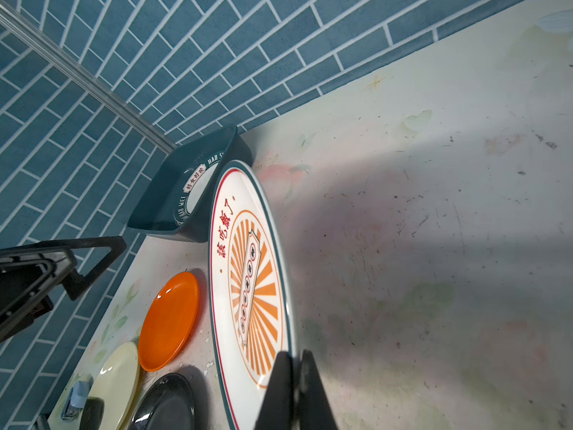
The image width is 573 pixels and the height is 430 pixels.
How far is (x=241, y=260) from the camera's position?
0.189m

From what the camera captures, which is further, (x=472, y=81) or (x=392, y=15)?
(x=392, y=15)

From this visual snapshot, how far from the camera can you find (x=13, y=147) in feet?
1.910

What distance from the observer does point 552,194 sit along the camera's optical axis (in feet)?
0.642

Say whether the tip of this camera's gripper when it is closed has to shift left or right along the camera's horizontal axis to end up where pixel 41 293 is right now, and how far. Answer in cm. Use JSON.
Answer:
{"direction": "left", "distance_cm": 17.0}

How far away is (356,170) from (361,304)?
17.5cm

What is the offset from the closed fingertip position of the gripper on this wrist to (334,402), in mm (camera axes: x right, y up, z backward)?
(42, -105, -120)

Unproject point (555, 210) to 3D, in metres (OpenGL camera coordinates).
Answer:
(0.216, 0.004, -0.189)

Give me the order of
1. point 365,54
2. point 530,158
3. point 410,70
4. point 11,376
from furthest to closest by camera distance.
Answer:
1. point 11,376
2. point 365,54
3. point 410,70
4. point 530,158

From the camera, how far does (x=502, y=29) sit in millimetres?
313

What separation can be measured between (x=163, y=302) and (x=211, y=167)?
0.287m

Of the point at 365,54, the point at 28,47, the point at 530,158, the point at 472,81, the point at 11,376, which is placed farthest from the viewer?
the point at 28,47

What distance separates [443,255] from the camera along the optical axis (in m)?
0.221

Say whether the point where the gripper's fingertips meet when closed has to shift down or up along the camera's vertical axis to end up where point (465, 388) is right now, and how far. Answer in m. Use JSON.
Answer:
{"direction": "down", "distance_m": 0.064}

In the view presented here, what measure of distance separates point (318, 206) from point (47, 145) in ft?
2.361

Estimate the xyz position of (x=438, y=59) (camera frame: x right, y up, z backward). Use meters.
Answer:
(0.221, 0.210, -0.356)

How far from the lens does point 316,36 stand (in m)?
0.448

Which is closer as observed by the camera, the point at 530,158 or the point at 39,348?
the point at 530,158

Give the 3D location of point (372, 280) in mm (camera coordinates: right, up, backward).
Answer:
(90, -65, -248)

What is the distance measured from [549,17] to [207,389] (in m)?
0.590

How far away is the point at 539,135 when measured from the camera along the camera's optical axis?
224 millimetres

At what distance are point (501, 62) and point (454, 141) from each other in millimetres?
115

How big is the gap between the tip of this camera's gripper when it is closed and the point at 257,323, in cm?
6.8

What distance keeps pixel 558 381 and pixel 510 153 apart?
7.16 inches

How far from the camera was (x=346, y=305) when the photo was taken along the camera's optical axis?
0.252 m

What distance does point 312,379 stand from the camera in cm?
7.5

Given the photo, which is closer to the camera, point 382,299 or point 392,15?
point 382,299
